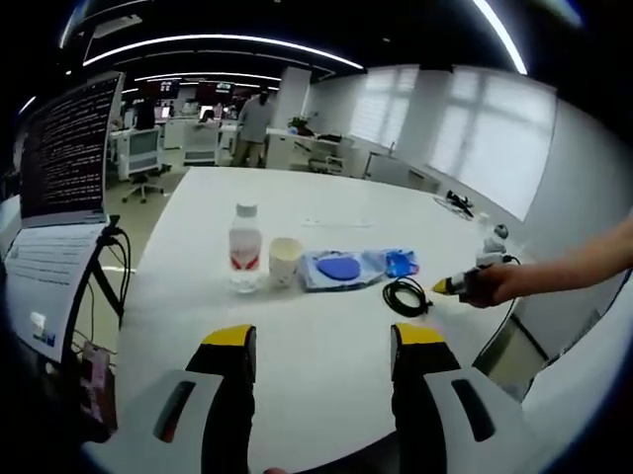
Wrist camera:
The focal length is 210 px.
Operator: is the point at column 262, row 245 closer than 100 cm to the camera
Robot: Yes.
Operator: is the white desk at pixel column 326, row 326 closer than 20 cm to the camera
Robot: No.
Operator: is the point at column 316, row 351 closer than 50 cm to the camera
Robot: Yes.
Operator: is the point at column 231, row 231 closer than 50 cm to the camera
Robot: Yes.
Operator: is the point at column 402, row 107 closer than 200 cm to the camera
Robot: No.
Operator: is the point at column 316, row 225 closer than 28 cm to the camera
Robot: No.
